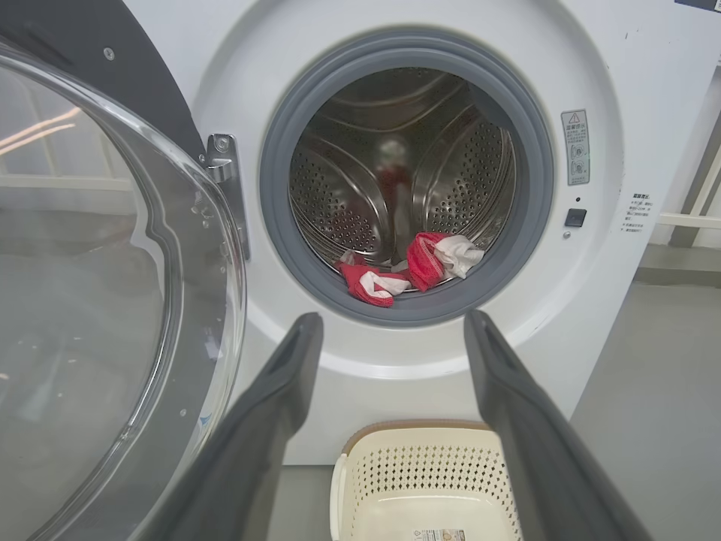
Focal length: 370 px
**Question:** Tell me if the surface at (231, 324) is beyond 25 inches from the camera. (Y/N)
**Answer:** N.

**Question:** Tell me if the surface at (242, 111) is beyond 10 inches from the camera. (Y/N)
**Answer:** Y.

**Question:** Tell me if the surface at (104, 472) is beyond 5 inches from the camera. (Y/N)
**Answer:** Y.

